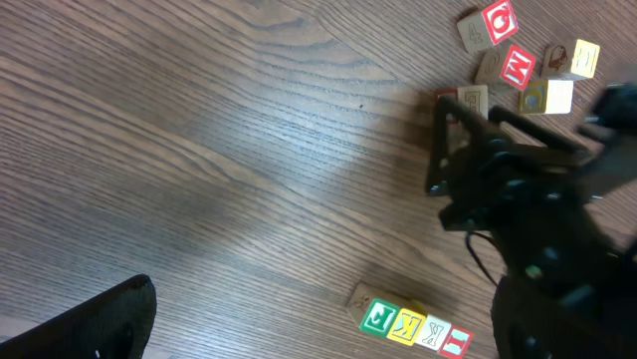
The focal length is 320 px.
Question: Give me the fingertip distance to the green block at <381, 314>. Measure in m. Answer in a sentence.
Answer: The Euclidean distance from the gripper fingertips to the green block at <381, 314> is 0.200 metres.

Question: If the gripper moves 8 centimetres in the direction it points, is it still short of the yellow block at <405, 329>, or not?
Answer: yes

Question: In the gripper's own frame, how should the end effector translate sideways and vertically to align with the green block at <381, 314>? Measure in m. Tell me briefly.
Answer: The gripper should go 0.052 metres right and 0.148 metres down.

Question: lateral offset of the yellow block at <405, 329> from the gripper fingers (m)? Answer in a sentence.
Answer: To line the gripper up with the yellow block at <405, 329>, it needs to move 0.075 metres right.

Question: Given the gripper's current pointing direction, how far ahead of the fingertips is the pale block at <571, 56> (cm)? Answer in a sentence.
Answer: In the gripper's forward direction, the gap from the tips to the pale block at <571, 56> measures 24.6 centimetres.

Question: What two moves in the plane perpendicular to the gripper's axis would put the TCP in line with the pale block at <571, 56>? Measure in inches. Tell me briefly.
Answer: It's 9.2 inches right and 1.8 inches up.

